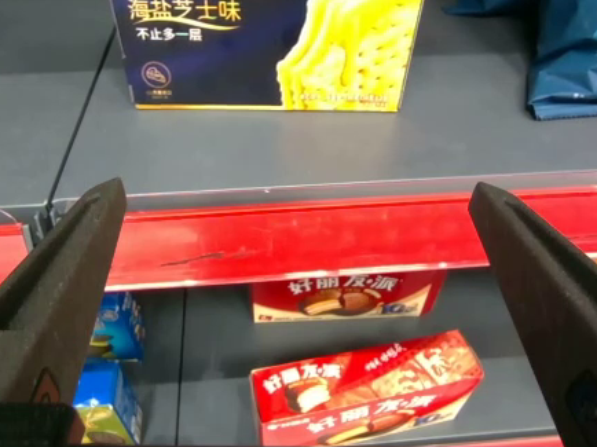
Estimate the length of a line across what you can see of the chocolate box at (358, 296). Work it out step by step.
Real size ~ 26.1 cm
Endpoints: (253, 302), (437, 292)
Apparent size = sqrt((437 - 253)**2 + (302 - 292)**2) = 184 px
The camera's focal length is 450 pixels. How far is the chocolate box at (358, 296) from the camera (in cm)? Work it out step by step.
Distance from the camera = focal length * real size / apparent size = 450 * 26.1 / 184 = 63.8 cm
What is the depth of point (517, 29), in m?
0.385
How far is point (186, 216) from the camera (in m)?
0.232
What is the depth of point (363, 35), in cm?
25.8
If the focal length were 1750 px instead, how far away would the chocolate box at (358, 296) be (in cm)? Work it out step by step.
Distance from the camera = focal length * real size / apparent size = 1750 * 26.1 / 184 = 248.2 cm
